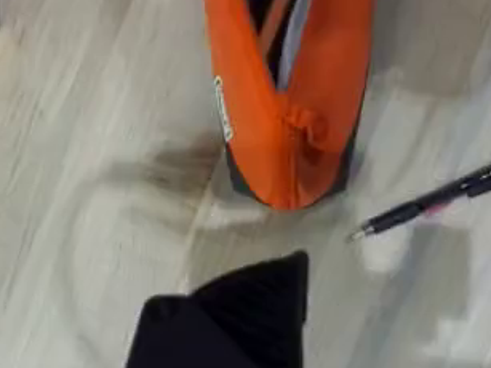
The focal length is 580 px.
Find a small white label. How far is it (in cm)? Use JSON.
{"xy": [229, 132], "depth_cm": 35.1}
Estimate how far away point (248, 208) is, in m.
0.398
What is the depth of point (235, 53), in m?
0.306
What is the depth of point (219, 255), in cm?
39.8
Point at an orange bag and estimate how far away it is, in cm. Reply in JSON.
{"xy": [290, 117], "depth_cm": 30.4}
